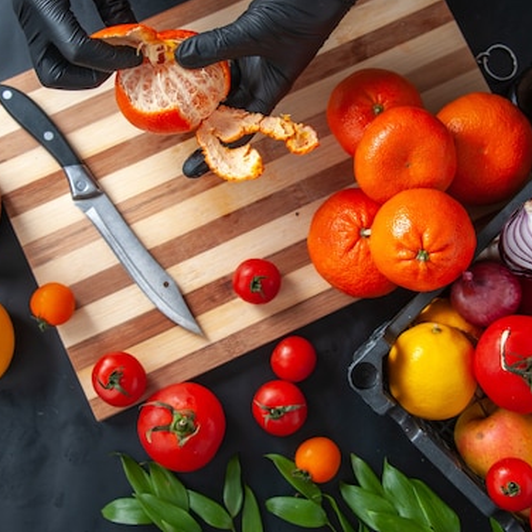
If I'm looking through this camera, how far away is the kitchen knife? -> The kitchen knife sits about 0.817 metres away.
Looking at this photo, what's the depth of pixel [48, 300]? -> Maybe 0.793 metres.
Please tell me the depth of pixel [435, 88] as seen from the camera. -> Pixel [435, 88] sits about 0.834 metres away.
How much distance separates the camera from pixel [184, 379]? -> Pixel [184, 379] sits about 0.825 metres away.
distance camera pixel [188, 316] -> It's about 0.814 metres away.
Please determine how far apart the kitchen knife at [101, 208] and pixel [184, 379] are. -> About 0.139 metres.
